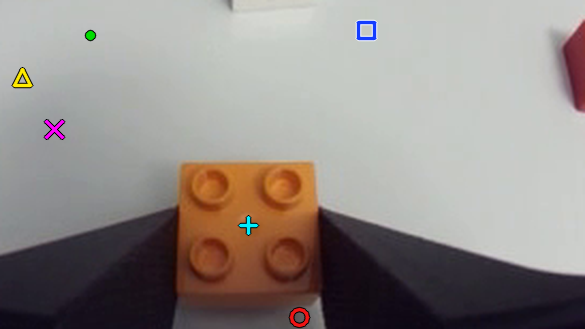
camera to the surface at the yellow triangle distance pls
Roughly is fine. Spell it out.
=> Fourteen centimetres
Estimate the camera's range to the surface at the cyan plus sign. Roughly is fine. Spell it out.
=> Eleven centimetres
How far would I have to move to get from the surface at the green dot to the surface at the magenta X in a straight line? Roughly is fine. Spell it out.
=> Four centimetres
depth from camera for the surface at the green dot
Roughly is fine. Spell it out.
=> Fifteen centimetres
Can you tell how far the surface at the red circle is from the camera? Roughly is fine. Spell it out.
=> Thirteen centimetres
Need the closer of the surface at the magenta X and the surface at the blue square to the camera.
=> The surface at the magenta X
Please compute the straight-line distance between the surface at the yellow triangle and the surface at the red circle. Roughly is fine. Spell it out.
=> Twelve centimetres
